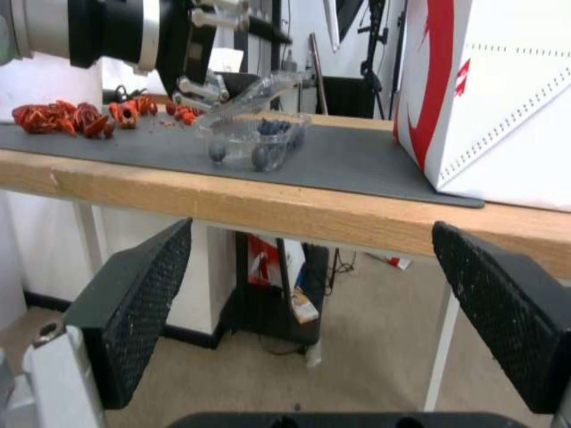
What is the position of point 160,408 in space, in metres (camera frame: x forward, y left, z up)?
(0.997, 0.435, -0.498)

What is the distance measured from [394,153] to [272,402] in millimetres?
864

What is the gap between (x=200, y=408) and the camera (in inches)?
39.60

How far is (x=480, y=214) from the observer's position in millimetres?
232

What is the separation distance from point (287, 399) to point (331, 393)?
166 millimetres

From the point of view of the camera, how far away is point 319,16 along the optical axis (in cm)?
265.5

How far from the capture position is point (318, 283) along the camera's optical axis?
1.48 m

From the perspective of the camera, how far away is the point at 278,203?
0.803 ft

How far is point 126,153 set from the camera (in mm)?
360

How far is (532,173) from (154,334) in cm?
29.5

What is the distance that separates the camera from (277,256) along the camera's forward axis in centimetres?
133.8

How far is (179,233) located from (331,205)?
150 millimetres

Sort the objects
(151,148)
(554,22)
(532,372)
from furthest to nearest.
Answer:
(151,148)
(554,22)
(532,372)

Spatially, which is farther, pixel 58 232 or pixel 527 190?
pixel 58 232

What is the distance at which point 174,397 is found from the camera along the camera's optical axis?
3.384 feet

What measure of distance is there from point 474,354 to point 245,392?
0.96 metres

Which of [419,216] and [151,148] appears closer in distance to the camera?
[419,216]

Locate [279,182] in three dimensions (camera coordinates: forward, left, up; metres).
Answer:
(0.281, 0.006, 0.024)

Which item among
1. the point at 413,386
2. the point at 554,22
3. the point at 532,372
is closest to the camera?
the point at 532,372

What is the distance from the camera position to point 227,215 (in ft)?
0.86

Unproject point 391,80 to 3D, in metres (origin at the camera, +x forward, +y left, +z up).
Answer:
(2.446, -0.892, 0.869)

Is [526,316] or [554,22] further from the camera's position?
[554,22]

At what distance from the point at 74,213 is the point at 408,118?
131.2 centimetres
